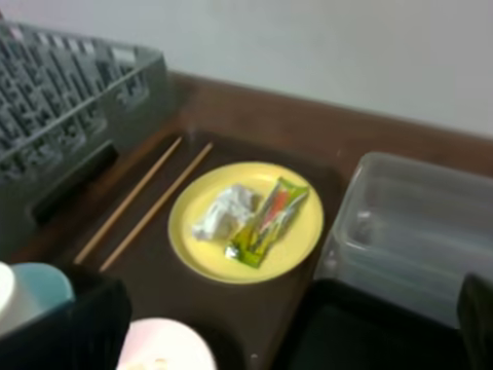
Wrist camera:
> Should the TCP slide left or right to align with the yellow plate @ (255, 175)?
left
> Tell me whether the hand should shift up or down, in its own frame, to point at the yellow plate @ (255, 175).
down
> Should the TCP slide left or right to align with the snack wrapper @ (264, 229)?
left
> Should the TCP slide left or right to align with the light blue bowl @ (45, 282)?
left
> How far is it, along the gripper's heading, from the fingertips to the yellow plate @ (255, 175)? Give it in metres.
0.359 metres
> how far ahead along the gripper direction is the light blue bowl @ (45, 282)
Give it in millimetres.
177 millimetres
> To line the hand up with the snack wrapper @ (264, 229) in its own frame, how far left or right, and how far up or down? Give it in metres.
left 0.029 metres; down 0.141 metres
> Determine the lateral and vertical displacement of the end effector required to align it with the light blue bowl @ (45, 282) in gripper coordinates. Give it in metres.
left 0.234 metres; down 0.147 metres
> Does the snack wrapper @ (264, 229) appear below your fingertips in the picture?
no
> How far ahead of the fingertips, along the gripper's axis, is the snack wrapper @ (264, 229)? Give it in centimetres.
26.4 centimetres
